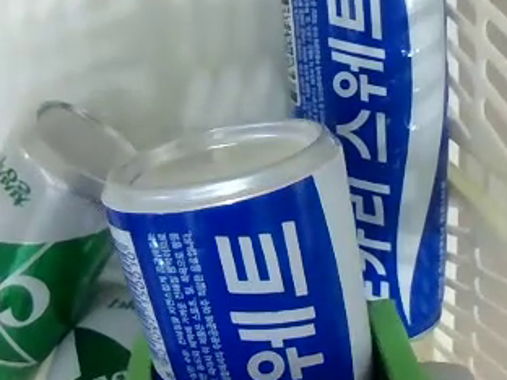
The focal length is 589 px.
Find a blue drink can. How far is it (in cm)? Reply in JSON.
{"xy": [244, 309], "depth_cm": 11.3}
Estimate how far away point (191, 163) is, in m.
0.122
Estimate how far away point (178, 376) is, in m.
0.121
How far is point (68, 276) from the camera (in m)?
0.185
